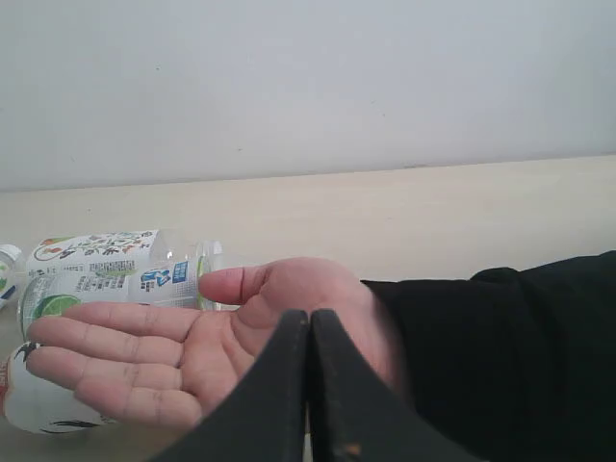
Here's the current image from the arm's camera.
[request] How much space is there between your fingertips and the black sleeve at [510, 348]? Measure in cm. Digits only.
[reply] 12.5
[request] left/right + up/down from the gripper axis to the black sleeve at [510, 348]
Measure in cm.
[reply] 8.7 to the right; 5.4 down
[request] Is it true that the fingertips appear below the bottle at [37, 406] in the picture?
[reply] no
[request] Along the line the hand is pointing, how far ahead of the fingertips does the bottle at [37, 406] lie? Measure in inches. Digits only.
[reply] 5.7
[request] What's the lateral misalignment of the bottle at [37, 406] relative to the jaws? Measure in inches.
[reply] 6.8 to the left
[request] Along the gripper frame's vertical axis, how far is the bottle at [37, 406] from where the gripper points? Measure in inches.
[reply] 5.9 down
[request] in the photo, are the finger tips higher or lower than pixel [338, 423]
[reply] higher
